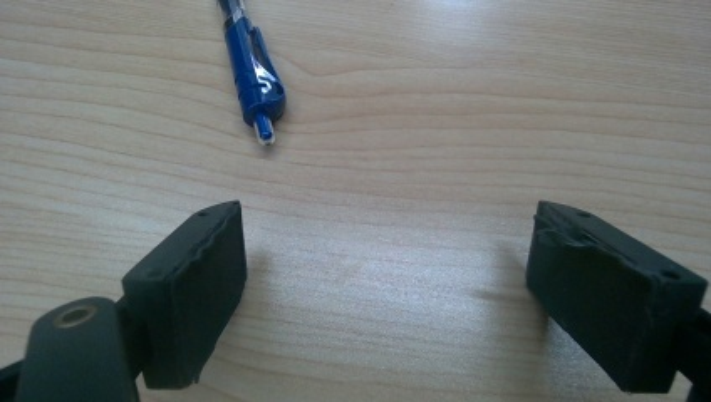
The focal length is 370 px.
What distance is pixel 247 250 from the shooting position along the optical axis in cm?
10.8

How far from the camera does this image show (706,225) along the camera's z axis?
0.367ft

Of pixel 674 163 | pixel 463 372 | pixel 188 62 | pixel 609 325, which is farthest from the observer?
pixel 188 62

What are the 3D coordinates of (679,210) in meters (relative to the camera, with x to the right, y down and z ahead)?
(0.103, 0.003, 0.114)

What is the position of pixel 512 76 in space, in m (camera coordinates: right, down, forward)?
(0.061, -0.048, 0.141)

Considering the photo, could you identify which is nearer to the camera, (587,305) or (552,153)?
(587,305)

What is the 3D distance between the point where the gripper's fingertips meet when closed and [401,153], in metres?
0.026

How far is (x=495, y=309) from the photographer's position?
10.1cm

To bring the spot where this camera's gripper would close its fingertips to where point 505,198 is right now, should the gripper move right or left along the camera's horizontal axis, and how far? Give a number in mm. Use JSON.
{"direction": "right", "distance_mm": 39}

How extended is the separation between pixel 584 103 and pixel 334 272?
0.112 m

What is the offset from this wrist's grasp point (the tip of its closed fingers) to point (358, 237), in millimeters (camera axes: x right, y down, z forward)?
(-8, 4, -3)

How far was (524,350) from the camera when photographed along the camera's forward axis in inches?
3.76

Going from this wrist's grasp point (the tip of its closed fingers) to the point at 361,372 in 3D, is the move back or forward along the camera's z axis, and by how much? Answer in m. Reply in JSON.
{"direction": "back", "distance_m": 0.019}

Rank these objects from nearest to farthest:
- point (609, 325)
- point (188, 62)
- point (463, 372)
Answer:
point (609, 325) < point (463, 372) < point (188, 62)

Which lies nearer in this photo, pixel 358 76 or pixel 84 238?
pixel 84 238

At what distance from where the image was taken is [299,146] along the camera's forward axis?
12.5 centimetres

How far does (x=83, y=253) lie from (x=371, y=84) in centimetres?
11.0

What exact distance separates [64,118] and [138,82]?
0.092 ft

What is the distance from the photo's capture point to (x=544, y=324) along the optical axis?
0.324 ft

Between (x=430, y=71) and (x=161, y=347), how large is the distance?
127mm

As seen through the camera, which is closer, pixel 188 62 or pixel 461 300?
pixel 461 300

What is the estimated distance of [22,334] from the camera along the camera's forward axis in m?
0.096

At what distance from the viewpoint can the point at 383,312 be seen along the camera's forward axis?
10.0cm

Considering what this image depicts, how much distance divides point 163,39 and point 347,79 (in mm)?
81

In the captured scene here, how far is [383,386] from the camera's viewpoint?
9.2 cm

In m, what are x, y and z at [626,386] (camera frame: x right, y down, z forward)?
(0.048, 0.033, 0.063)

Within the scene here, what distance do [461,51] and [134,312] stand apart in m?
0.142
